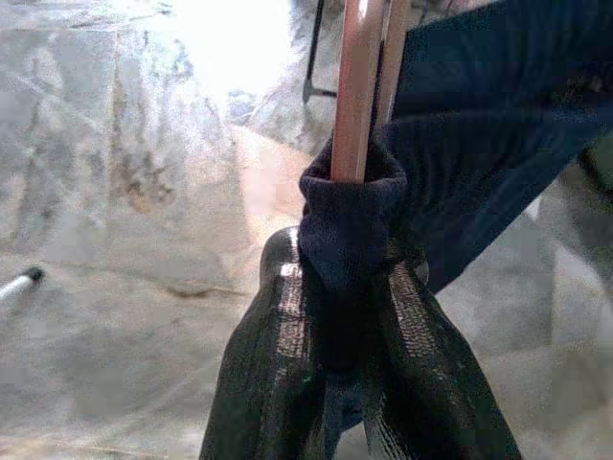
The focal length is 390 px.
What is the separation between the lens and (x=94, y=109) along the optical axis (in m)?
0.989

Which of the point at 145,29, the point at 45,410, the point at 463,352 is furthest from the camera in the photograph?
the point at 145,29

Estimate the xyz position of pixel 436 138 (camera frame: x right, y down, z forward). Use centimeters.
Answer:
(3.5, -2.6, 10.8)

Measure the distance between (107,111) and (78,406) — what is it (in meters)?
0.705

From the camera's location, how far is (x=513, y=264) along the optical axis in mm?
975

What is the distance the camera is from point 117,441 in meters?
0.642

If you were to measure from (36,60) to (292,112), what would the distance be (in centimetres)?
70.5

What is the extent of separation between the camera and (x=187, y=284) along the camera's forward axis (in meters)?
0.798

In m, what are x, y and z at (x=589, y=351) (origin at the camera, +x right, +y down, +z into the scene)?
(0.647, 0.281, 0.900)

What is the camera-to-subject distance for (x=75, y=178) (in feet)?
2.873

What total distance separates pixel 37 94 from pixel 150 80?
0.278 m

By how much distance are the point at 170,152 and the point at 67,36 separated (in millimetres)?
538

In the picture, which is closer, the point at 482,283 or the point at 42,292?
the point at 42,292

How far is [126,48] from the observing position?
1.137 m

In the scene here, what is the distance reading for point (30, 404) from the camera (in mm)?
647

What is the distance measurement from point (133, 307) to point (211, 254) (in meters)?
0.184

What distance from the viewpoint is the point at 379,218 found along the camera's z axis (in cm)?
6.8

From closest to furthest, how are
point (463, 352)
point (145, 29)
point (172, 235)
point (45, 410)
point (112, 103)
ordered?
point (463, 352) → point (45, 410) → point (172, 235) → point (112, 103) → point (145, 29)

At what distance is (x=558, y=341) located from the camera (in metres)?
0.896

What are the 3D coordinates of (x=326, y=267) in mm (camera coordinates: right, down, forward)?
(3, 7, 71)

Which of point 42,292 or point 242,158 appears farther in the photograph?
point 242,158

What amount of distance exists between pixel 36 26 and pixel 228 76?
22.20 inches

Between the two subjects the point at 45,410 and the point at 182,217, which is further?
the point at 182,217
